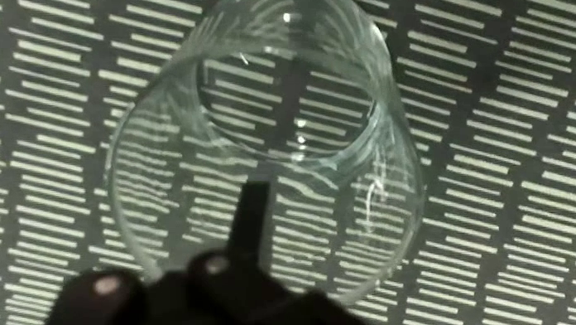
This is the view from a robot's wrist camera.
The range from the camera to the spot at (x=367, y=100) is 231 mm.
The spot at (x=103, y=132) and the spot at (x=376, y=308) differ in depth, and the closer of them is the spot at (x=103, y=132).
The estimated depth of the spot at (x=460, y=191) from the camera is 252 mm.
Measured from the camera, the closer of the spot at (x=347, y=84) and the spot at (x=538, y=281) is the spot at (x=347, y=84).
